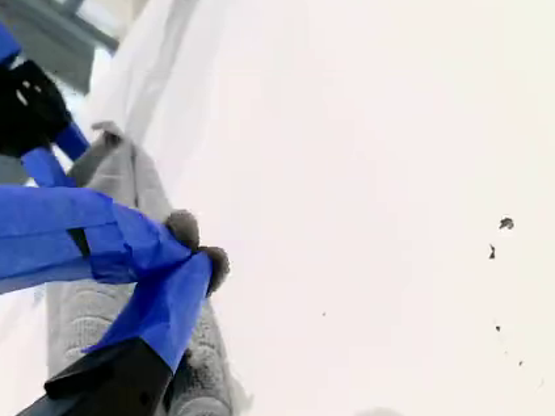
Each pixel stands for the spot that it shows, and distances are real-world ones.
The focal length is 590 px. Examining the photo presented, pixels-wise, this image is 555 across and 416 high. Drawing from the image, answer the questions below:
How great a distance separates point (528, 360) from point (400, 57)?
14.6cm

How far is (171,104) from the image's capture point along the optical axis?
466 millimetres

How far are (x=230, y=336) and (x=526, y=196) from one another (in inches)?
5.14

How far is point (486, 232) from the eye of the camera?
6.91 inches

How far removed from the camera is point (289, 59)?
339 millimetres

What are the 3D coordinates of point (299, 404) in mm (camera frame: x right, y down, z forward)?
(7, 65, 198)

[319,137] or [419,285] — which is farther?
[319,137]

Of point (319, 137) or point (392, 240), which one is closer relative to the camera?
point (392, 240)

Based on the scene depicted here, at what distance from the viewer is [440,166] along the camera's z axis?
0.666 ft

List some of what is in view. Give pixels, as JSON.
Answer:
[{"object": "towel", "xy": [122, 179]}]

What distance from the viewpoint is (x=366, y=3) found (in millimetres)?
301

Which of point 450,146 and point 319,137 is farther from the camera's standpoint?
point 319,137

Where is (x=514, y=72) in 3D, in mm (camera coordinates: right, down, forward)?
(78, -44, 198)

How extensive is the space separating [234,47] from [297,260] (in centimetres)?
22.8

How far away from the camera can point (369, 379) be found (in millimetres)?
182

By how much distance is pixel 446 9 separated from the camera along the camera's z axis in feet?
0.801

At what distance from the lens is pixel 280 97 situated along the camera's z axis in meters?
0.323

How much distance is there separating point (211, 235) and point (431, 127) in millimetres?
132
